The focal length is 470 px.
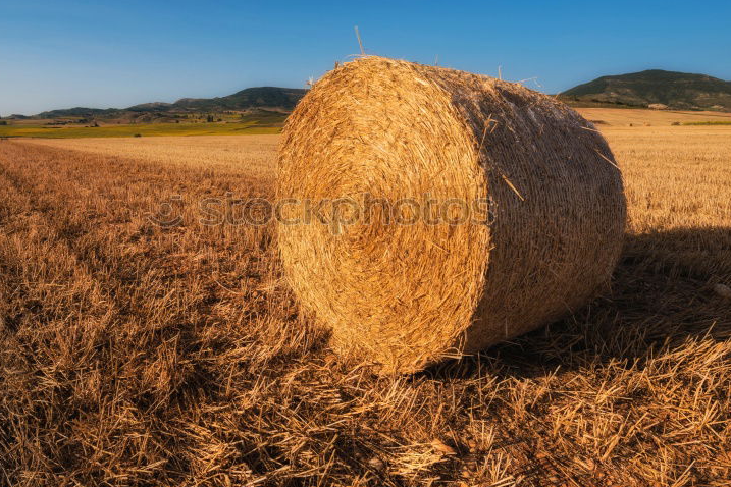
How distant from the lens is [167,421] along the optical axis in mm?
2590

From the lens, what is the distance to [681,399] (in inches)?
120

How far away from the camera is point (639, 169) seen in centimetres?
1281

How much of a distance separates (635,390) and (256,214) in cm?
594

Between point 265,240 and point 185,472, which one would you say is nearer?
point 185,472

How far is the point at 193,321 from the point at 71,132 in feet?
223

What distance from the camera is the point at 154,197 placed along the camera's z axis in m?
8.87

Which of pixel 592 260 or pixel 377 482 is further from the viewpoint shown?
pixel 592 260

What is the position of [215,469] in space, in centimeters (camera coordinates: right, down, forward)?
(-73, 108, 225)

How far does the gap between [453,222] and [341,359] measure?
1352 mm

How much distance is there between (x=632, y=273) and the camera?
199 inches

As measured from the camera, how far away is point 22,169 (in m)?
13.8

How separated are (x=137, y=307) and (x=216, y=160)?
48.4ft

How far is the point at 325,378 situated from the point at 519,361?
1.43 metres

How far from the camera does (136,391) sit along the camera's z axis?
9.08 ft

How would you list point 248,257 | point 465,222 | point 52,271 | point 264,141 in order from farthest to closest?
point 264,141 → point 248,257 → point 52,271 → point 465,222

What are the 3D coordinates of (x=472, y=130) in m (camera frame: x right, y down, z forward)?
(0.66, -0.71, 2.94)

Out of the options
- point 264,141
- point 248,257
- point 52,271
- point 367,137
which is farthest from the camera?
point 264,141

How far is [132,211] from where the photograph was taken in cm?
747

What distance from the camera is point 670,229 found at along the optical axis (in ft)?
20.6

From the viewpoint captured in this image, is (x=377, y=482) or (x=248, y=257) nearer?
(x=377, y=482)

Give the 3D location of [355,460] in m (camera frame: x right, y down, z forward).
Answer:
(-0.06, 1.11, 2.49)

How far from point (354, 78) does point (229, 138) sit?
35.0 m
